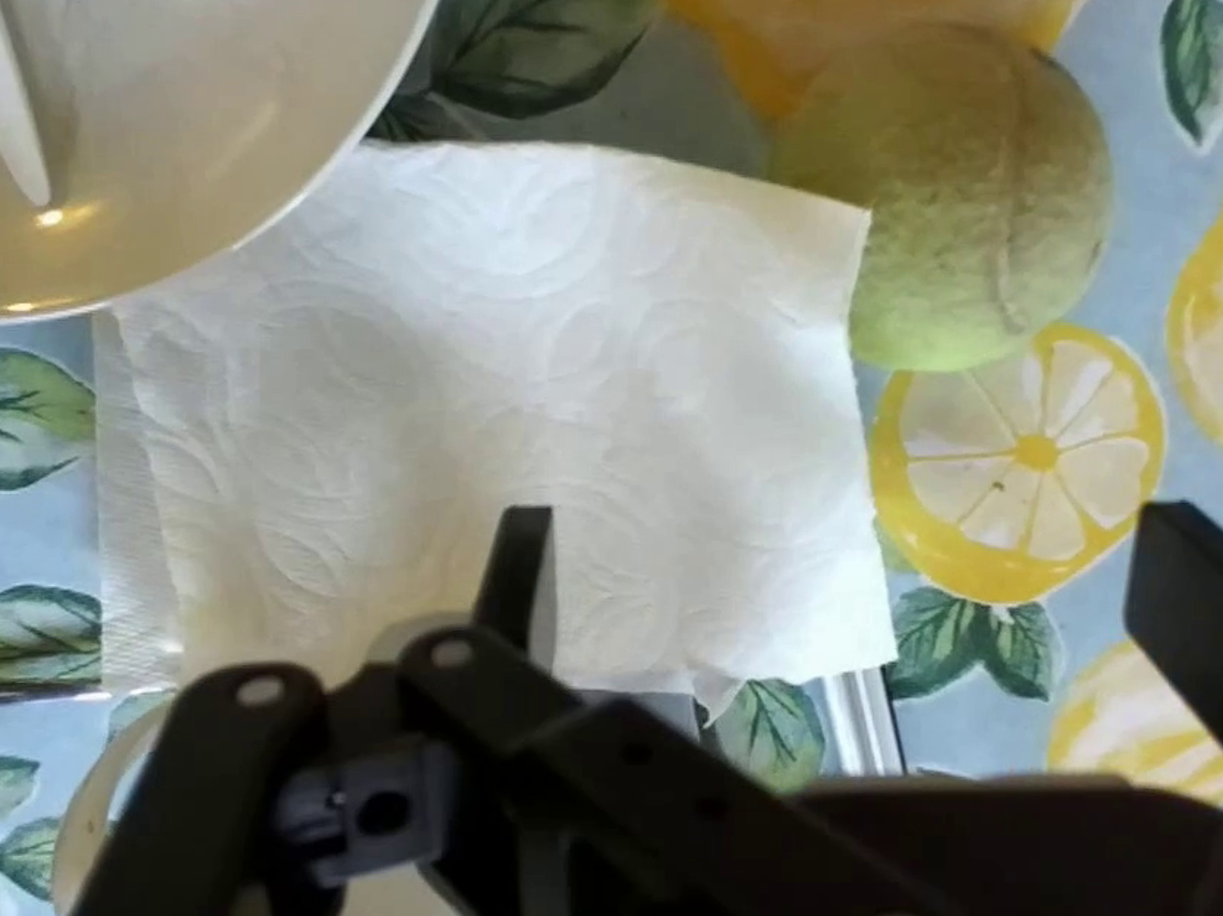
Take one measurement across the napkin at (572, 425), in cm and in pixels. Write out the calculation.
Actual size ≈ 18.1 cm
Endpoints: (100, 425), (861, 425)
Size in pixels = 861 - 100 = 761 px
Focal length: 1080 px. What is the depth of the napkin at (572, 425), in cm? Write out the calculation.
Distance = focal length * actual size / size in pixels = 1080 * 18.1 / 761 = 25.7 cm
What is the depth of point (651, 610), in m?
0.274
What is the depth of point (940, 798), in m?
0.095
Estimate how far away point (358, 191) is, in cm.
23.7
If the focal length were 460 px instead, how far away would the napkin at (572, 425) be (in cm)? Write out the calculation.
Distance = focal length * actual size / size in pixels = 460 * 18.1 / 761 = 10.9 cm
